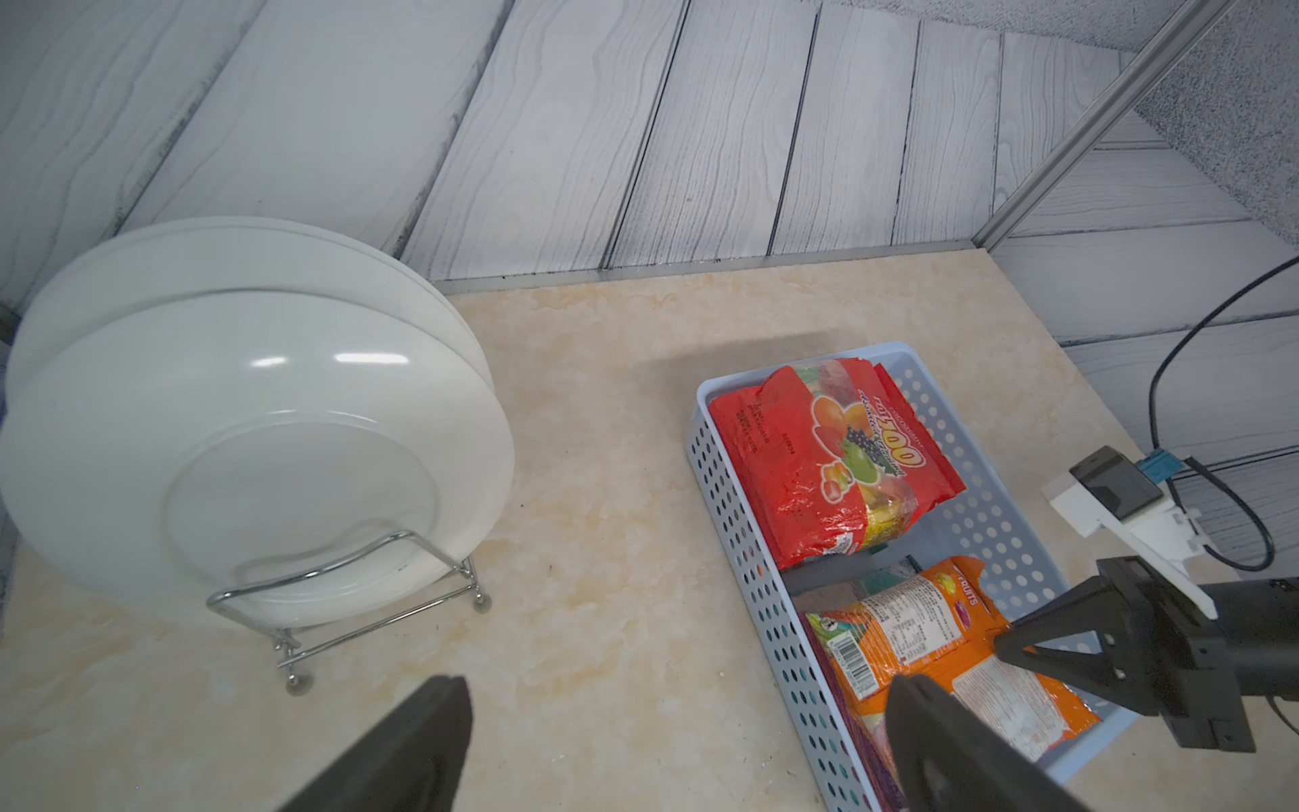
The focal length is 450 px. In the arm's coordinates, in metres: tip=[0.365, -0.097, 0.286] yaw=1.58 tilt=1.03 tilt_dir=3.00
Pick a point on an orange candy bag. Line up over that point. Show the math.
Orange candy bag: at (927, 627)
Going straight down, the gripper lands at: (575, 713)
Error right in the image ~ 0.228 m
Error up in the image ~ 0.046 m
Image right, in the arm's axes = (cos(yaw), sin(yaw)) = (cos(1.58), sin(1.58)) = (-0.009, 1.000)
Image up, in the arm's axes = (-sin(yaw), cos(yaw)) = (-1.000, -0.009)
Move = error right * image right + error up * image up = 0.228 * (-0.009, 1.000) + 0.046 * (-1.000, -0.009) = (-0.048, 0.228) m
Goal = tip + move = (0.365, -0.097) + (-0.048, 0.228) = (0.317, 0.131) m
Distance to move = sqrt((-0.048)**2 + 0.228**2) = 0.233 m
Lined up before moving (within 0.02 m)? 0.233 >= 0.02, so no
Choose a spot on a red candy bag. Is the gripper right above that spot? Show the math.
Red candy bag: at (836, 458)
Going straight down, the gripper lands at: (575, 713)
Error right in the image ~ 0.166 m
Error up in the image ~ 0.148 m
Image right, in the arm's axes = (cos(yaw), sin(yaw)) = (cos(1.58), sin(1.58)) = (-0.009, 1.000)
Image up, in the arm's axes = (-sin(yaw), cos(yaw)) = (-1.000, -0.009)
Move = error right * image right + error up * image up = 0.166 * (-0.009, 1.000) + 0.148 * (-1.000, -0.009) = (-0.149, 0.165) m
Goal = tip + move = (0.365, -0.097) + (-0.149, 0.165) = (0.216, 0.068) m
Distance to move = sqrt((-0.149)**2 + 0.165**2) = 0.222 m
Lined up (within 0.02 m)? 0.222 >= 0.02, so no
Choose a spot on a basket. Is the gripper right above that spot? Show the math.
Basket: at (971, 526)
Going straight down, the gripper lands at: (575, 713)
Error right in the image ~ 0.354 m
Error up in the image ~ 0.142 m
Image right, in the arm's axes = (cos(yaw), sin(yaw)) = (cos(1.58), sin(1.58)) = (-0.009, 1.000)
Image up, in the arm's axes = (-sin(yaw), cos(yaw)) = (-1.000, -0.009)
Move = error right * image right + error up * image up = 0.354 * (-0.009, 1.000) + 0.142 * (-1.000, -0.009) = (-0.145, 0.353) m
Goal = tip + move = (0.365, -0.097) + (-0.145, 0.353) = (0.220, 0.256) m
Distance to move = sqrt((-0.145)**2 + 0.353**2) = 0.382 m
Lined up (within 0.02 m)? 0.382 >= 0.02, so no
